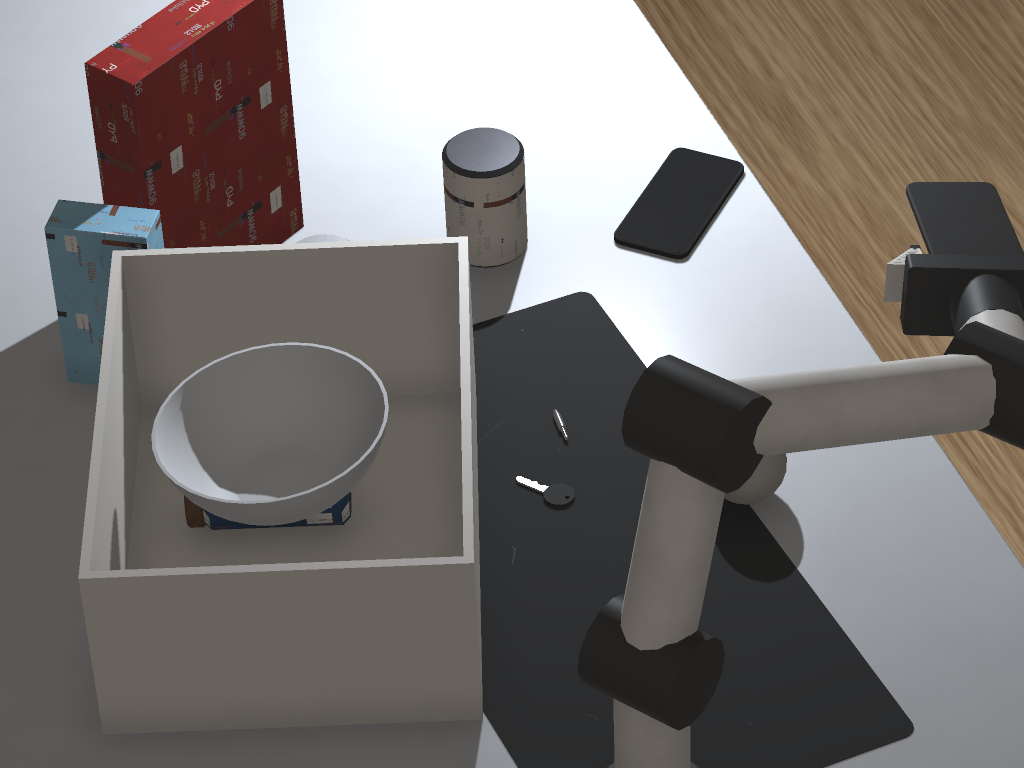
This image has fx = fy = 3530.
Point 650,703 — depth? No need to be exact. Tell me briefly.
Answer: Point 650,703 sits about 2.5 metres away.
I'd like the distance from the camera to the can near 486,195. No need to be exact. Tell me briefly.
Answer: Somewhere near 3.2 metres.
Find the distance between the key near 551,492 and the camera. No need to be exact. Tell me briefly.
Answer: The camera is 3.0 metres from the key near 551,492.
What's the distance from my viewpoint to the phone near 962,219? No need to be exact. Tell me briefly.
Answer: 2.8 metres or so.
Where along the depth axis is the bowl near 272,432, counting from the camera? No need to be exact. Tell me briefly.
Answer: Close to 2.9 metres.
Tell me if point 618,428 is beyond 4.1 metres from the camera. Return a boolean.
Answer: false
